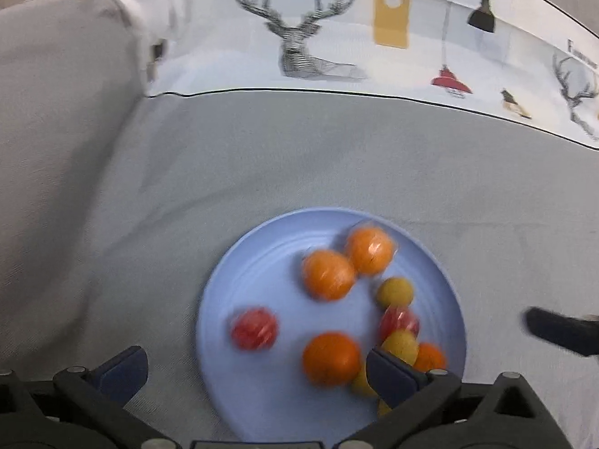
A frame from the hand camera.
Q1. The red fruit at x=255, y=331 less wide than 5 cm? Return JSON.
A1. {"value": true}

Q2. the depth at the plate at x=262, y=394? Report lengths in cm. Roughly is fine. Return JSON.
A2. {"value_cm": 21}

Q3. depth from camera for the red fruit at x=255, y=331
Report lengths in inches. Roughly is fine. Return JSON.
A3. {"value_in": 8}

